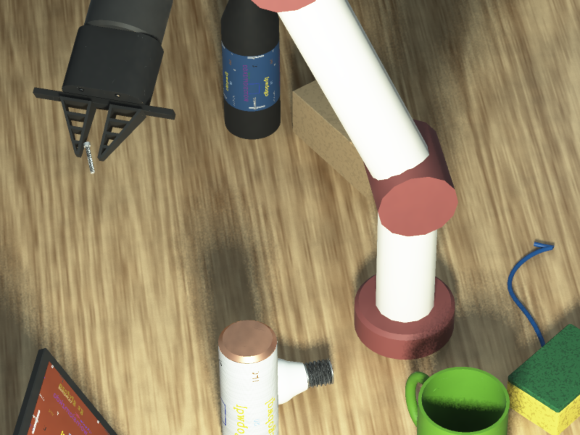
Would you say the mug at column 458, row 402 sits under 100 centimetres away from the camera?
No.
Work out how far the can at column 249, row 379 is from the camera's viewpoint. Round it. Say it as you would aloud.
Two hundred eighteen centimetres.
Distance of point column 278, row 218 from the lens? Round it. Say it as you would aloud.
Two hundred forty-nine centimetres.
Depth to point column 23, row 363, please. Round it. Say it as you would aloud.
Two hundred thirty-five centimetres.
